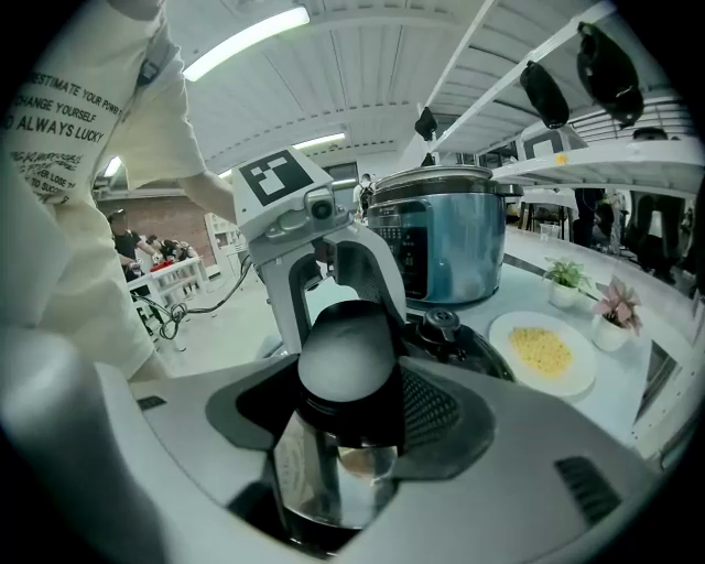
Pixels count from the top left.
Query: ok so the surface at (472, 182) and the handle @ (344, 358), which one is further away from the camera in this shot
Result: surface at (472, 182)
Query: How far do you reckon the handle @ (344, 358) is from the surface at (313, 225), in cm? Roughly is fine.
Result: 11
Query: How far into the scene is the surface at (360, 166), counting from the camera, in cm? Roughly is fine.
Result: 422
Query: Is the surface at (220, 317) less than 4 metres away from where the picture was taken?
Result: Yep
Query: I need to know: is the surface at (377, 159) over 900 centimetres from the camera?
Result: Nope
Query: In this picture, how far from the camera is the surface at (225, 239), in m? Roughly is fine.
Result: 4.53
